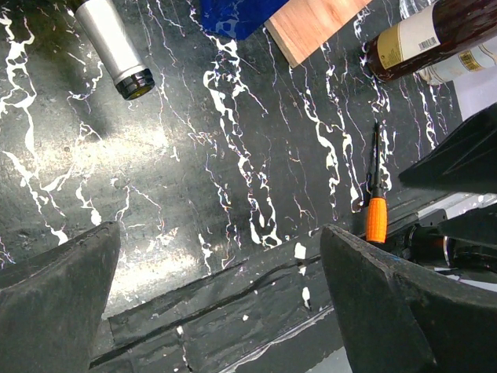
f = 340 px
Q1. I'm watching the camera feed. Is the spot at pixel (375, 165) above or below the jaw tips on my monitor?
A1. Above.

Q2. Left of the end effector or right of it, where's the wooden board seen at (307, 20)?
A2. Right.

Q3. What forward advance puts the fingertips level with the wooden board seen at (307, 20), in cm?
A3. 38.0cm.

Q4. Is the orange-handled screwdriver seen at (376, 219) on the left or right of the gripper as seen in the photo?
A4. Right.

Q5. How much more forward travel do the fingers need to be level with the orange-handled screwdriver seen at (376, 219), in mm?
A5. 189mm.

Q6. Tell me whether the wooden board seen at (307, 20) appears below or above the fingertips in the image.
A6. Above.

